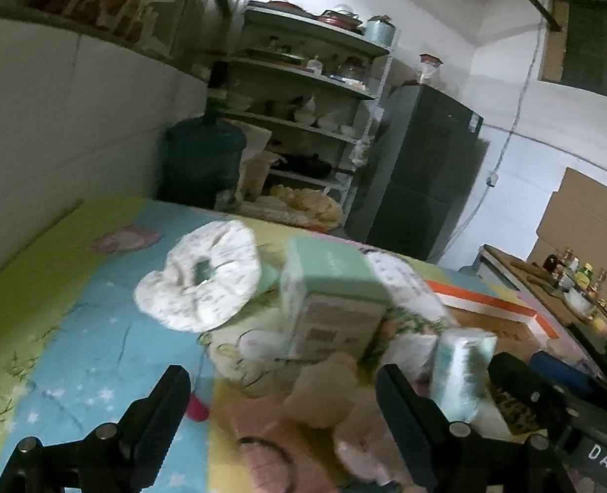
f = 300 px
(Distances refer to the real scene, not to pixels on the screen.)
Estimate the distance that separates the spot at pixel (150, 88) and the spot at pixel (503, 201). No need to be exact. 207 cm.
Estimate the distance that separates the spot at pixel (346, 81) and the spot at pixel (101, 83). No need to be exact. 182 cm.
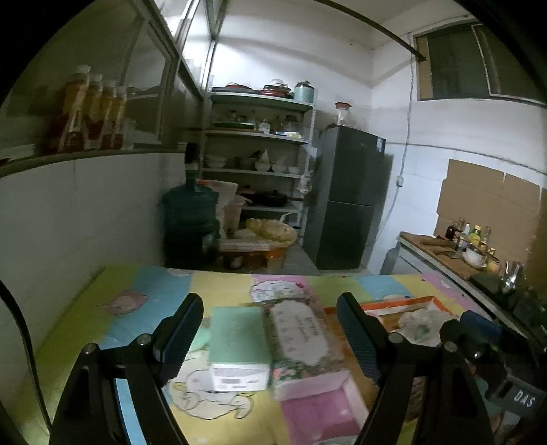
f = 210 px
Estimate the distance that separates the spot at pixel (91, 238) and the spot at pixel (243, 147). No need to be exact. 186 cm.
Estimate the distance that separates the spot at pixel (270, 113) and the spot at pixel (303, 347). No need to be exact. 225 cm.
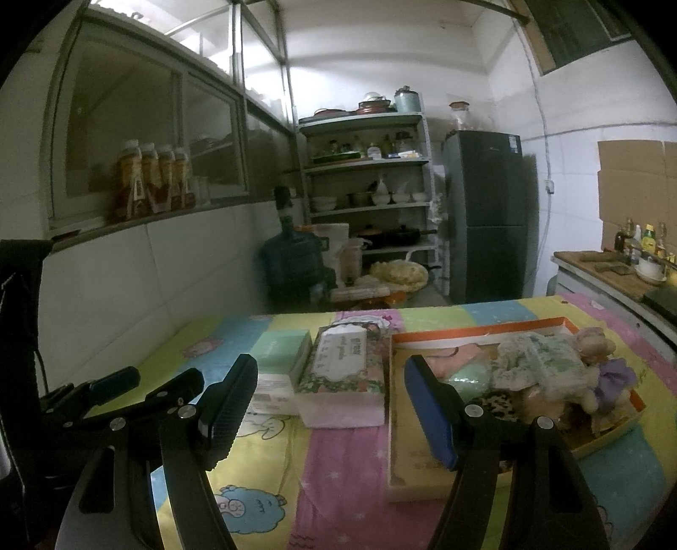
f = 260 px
Estimate the distance that separates the spot at pixel (355, 306) and the spot at pixel (416, 440). No need to be exact. 87 cm.
Estimate the distance that separates the spot at pixel (295, 289) and the spot at pixel (278, 206). No need to be exact. 35 cm.
